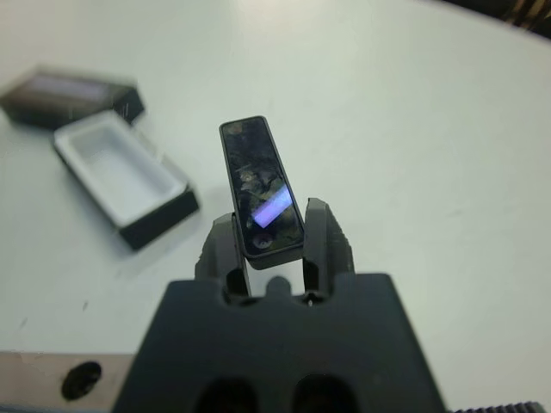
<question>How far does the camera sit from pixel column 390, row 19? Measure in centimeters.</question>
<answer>37.7 cm</answer>
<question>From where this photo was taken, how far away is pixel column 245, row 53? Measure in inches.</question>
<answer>12.0 in</answer>
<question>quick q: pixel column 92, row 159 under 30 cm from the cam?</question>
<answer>yes</answer>
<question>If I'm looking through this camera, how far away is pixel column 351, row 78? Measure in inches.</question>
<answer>10.8 in</answer>
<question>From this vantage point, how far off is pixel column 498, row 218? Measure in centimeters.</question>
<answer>17.0 cm</answer>
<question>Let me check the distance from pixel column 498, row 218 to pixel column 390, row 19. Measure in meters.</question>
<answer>0.365 m</answer>
